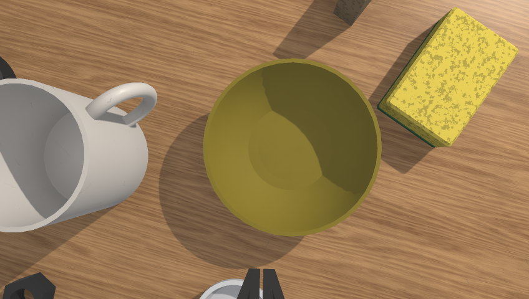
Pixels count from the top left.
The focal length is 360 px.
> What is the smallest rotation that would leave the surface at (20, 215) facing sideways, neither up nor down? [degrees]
About 0°.
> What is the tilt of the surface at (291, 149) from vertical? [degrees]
About 90°.
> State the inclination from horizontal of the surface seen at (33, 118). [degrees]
About 90°.
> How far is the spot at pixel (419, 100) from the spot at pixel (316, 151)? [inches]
About 3 in.
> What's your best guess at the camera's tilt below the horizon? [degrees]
About 88°.
